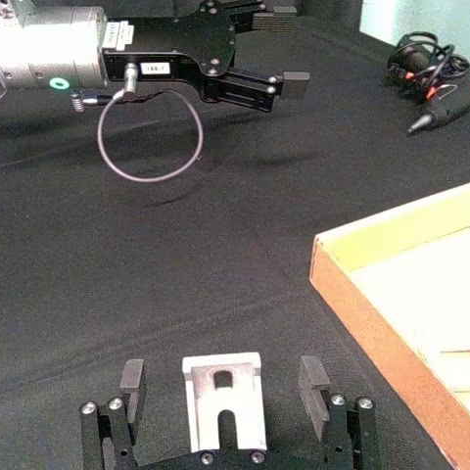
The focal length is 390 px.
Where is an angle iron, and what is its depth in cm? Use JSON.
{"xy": [221, 399], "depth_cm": 19.4}
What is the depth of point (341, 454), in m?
0.115
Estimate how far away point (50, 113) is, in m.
0.482
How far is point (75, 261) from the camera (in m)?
0.290
